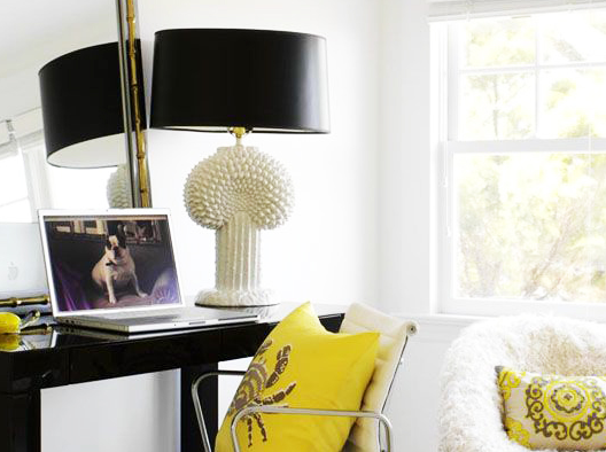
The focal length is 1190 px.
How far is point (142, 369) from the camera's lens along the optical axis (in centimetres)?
295

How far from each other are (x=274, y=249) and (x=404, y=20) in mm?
1144

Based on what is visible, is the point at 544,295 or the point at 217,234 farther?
the point at 544,295

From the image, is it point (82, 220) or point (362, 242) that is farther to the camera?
point (362, 242)

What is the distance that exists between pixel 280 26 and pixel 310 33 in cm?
28

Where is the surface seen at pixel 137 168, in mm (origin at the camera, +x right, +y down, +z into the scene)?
(-504, -175, 3726)

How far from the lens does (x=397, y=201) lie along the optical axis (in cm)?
479

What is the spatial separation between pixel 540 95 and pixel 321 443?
218cm

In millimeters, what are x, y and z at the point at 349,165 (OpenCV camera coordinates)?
(184, -234, 4649)

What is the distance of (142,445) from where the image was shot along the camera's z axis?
151 inches

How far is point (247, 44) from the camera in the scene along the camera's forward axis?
352 cm

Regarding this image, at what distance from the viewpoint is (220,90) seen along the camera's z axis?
3.49 metres

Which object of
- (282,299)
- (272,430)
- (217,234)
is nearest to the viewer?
(272,430)

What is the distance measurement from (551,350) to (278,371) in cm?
129

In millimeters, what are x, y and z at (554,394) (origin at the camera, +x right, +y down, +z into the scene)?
(771, 515, 3561)

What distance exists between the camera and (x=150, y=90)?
3.75 metres

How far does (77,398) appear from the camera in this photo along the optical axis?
11.8 ft

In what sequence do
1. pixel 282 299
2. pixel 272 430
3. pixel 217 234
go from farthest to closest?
1. pixel 282 299
2. pixel 217 234
3. pixel 272 430

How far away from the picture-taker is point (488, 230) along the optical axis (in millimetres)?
4661

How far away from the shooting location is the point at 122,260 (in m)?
3.37

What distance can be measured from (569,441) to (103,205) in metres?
1.57

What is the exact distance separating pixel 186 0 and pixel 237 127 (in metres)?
0.60

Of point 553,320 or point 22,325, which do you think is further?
point 553,320
